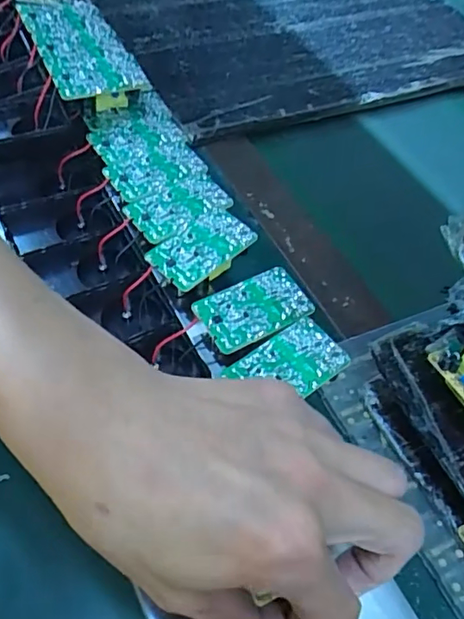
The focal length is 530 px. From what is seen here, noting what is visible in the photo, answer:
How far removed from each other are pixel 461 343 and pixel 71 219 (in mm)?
268

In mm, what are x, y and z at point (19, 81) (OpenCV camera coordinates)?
(-160, -170, 414)

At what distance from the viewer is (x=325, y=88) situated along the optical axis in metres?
0.605

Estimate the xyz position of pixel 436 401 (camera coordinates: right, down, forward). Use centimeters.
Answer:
(12.9, 5.8, 33.0)

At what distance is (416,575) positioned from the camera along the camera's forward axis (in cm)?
30.1

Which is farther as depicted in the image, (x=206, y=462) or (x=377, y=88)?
(x=377, y=88)

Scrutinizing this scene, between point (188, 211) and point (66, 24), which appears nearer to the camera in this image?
point (188, 211)

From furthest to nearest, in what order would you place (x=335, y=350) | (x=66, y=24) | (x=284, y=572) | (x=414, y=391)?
(x=66, y=24) → (x=414, y=391) → (x=335, y=350) → (x=284, y=572)

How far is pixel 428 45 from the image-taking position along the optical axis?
2.265ft

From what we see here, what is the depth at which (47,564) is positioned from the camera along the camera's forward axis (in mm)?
291

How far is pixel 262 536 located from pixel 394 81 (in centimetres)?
60.8

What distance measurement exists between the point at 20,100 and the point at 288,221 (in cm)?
23.1

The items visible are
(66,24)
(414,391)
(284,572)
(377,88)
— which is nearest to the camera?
(284,572)

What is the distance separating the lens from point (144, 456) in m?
0.169

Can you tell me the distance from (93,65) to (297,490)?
347mm

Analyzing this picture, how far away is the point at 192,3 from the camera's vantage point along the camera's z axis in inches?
27.06

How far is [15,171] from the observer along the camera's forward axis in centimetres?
37.6

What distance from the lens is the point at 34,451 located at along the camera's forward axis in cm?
17.7

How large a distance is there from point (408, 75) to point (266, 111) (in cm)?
20.1

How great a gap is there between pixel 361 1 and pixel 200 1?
22.5cm

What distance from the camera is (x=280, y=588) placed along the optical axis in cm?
16.3

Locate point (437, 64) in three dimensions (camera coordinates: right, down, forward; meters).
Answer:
(0.251, -0.297, 0.678)

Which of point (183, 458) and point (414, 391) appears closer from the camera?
point (183, 458)
